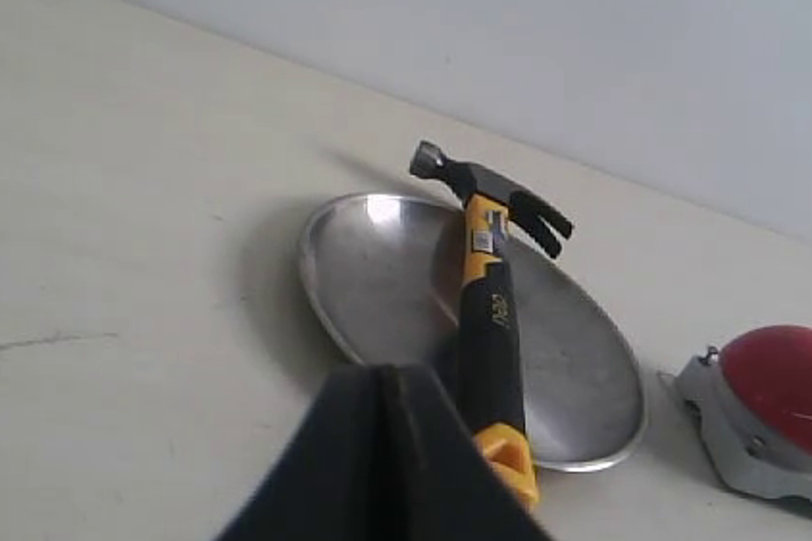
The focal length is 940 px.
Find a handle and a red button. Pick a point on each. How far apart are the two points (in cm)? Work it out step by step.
Handle: at (487, 387), depth: about 39.6 cm
Red button: at (799, 380), depth: about 48.4 cm
Difference in the image plane: about 16.8 cm
Depth difference = 48.4 - 39.6 = 8.8 cm
Total distance = sqrt(difference in the image plane^2 + depth difference^2) = sqrt(16.8^2 + 8.8^2) = 19.0 cm
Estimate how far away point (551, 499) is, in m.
0.422
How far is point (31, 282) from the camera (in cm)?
39.4
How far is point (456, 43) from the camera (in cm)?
70.4
